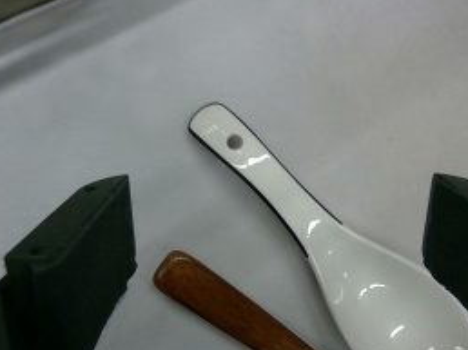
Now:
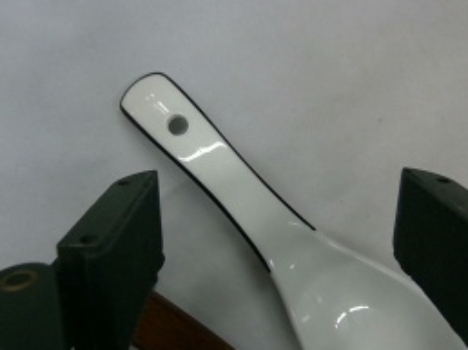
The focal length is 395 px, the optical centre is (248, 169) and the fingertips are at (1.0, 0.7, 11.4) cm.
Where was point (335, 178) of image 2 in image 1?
[356, 184]
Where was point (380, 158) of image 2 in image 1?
[391, 170]
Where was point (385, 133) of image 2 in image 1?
[394, 149]
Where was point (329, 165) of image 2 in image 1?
[350, 174]
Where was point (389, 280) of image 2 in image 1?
[403, 266]
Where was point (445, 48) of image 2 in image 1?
[440, 82]
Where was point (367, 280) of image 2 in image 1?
[384, 265]
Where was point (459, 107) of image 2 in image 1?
[454, 129]
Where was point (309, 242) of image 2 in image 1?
[338, 233]
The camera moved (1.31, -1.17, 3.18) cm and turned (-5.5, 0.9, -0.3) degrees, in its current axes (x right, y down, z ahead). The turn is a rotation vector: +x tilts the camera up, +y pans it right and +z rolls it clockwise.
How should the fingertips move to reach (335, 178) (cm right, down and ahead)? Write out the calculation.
Same point in image 1: (356, 184)
Lens distortion: small
Corrected for the turn = (356, 184) rotated by (5.5, -0.9, 0.3) degrees = (349, 147)
Disparity in y = 147 - 178 = -31 px
Pixels from centre = 147 - 169 = -22 px
Depth = (focal length * move down - pixels from centre * move ahead) / disparity = (395 * (-1.17) - (-22) * 3.18) / (-31) = (-462.15 - (-69.96)) / (-31) = -392.19 / (-31) = 12.7 cm
Right of the camera = (x - centre x) * depth / focal length = (335 - 248) * 12.7 / 395 = 2.8 cm
Down from the camera = (y - centre y) * depth / focal length = (178 - 169) * 12.7 / 395 = 0.3 cm
Offset = (right, down, depth) - fingertips = (2.8, 0.3, 12.7) - (1.0, 0.7, 11.4) = (1.8, -0.4, 1.3) cm
Between the fingers? maybe
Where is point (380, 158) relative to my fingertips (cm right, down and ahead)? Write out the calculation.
Same point in image 1: (391, 170)
Lens distortion: small
Corrected for the turn = (391, 170) rotated by (5.5, -0.9, 0.3) degrees = (385, 133)
Disparity in y = 133 - 158 = -25 px
Pixels from centre = 133 - 169 = -36 px
Depth = (focal length * move down - pixels from centre * move ahead) / disparity = (395 * (-1.17) - (-36) * 3.18) / (-25) = (-462.15 - (-114.48)) / (-25) = -347.67 / (-25) = 13.9 cm
Right of the camera = (x - centre x) * depth / focal length = (380 - 248) * 13.9 / 395 = 4.6 cm
Down from the camera = (y - centre y) * depth / focal length = (158 - 169) * 13.9 / 395 = -0.4 cm
Offset = (right, down, depth) - fingertips = (4.6, -0.4, 13.9) - (1.0, 0.7, 11.4) = (3.6, -1.1, 2.5) cm
Between the fingers? no
